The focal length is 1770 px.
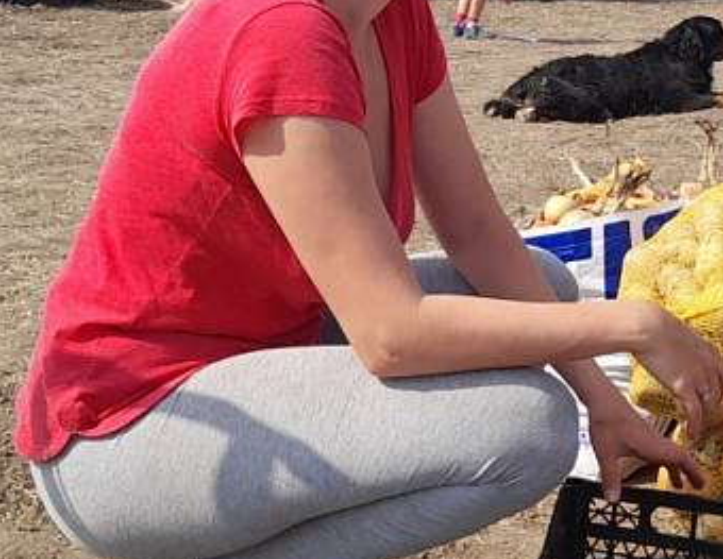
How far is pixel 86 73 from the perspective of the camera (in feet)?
35.9

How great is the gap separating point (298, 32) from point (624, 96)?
325 inches

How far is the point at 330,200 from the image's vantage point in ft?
8.15

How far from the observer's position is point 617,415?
291 cm

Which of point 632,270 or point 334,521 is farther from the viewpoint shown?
point 632,270

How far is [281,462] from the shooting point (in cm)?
259

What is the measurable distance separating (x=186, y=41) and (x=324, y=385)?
0.55 m

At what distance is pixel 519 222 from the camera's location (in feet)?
22.2

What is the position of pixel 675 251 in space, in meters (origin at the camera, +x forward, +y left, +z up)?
(3.67, -0.64, 0.05)

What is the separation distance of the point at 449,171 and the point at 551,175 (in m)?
5.25

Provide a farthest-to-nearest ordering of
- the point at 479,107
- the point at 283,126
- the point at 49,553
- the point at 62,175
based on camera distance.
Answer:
the point at 479,107
the point at 62,175
the point at 49,553
the point at 283,126

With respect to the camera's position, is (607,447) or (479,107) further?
(479,107)

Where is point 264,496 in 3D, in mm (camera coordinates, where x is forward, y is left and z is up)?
(2599, 142, -320)

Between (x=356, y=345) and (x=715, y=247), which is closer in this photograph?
(x=356, y=345)

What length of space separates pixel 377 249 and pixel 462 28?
12.4m

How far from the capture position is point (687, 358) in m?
2.61

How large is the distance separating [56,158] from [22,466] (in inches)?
161

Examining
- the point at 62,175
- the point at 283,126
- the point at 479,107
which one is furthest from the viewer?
the point at 479,107

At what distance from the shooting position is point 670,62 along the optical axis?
1105 centimetres

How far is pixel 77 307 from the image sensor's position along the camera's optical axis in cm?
271

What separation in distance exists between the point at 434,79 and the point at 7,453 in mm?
1481

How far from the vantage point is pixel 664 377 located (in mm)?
2617

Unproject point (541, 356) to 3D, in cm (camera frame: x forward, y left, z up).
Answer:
(258, -26, -11)
